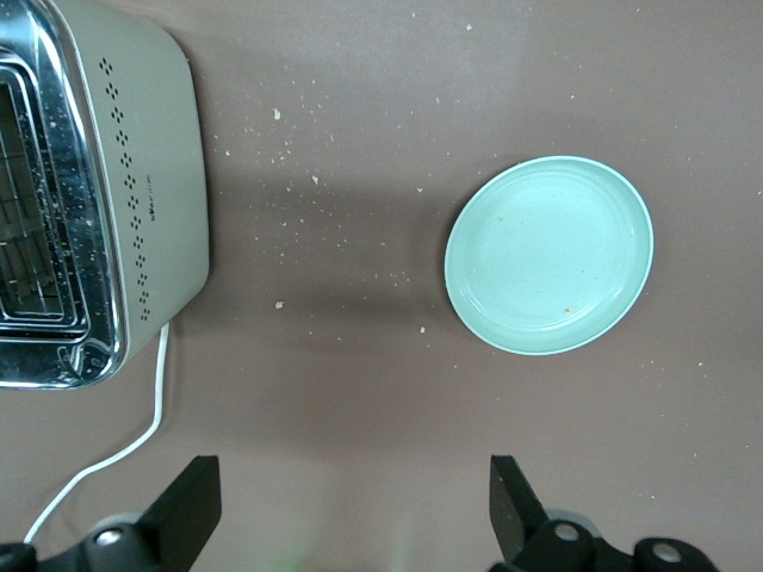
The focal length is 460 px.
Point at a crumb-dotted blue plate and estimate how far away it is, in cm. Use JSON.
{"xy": [550, 253], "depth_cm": 45.8}
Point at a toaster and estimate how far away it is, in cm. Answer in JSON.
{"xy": [104, 231], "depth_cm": 26.9}
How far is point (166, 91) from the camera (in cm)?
33.8
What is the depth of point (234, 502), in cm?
58.0
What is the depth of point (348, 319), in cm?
48.7
